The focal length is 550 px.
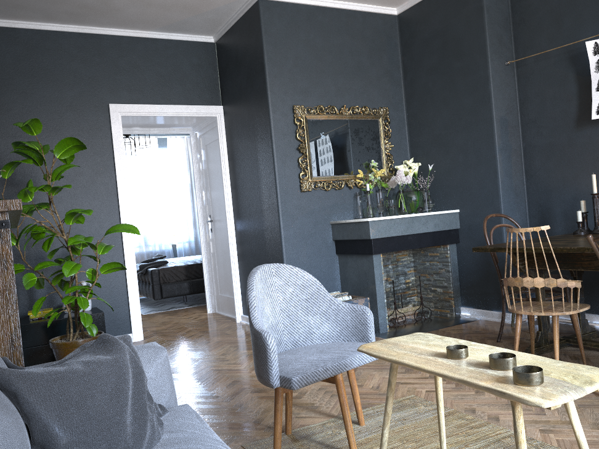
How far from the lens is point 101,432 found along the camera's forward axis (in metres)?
1.25

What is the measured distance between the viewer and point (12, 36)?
4877 mm

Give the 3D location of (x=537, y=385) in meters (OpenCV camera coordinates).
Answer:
(0.58, 0.39, 1.32)

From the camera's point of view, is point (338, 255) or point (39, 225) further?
point (338, 255)

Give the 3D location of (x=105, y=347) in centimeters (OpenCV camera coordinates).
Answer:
(-57, 36, 160)

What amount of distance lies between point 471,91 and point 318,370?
3.34 meters

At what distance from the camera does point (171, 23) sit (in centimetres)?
525

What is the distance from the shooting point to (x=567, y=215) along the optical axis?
431 cm

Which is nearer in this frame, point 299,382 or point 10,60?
point 299,382

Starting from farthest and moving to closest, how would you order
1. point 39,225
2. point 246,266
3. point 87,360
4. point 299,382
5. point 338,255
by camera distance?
point 246,266 → point 338,255 → point 39,225 → point 299,382 → point 87,360

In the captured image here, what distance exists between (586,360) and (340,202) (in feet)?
8.08

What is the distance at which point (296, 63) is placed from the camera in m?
4.90

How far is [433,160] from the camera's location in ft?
16.9

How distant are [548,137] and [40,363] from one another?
4477 mm

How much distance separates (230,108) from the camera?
5.56m

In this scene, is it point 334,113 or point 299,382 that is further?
point 334,113

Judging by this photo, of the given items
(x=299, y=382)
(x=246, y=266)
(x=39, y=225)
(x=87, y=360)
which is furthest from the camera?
(x=246, y=266)

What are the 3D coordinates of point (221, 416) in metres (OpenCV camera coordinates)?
(-0.42, 1.03, 2.90)

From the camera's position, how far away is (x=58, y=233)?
4007mm

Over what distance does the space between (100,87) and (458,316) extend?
396 cm

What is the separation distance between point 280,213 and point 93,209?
70.7 inches

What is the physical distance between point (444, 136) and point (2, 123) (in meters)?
3.94

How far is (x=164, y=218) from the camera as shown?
9.97 metres
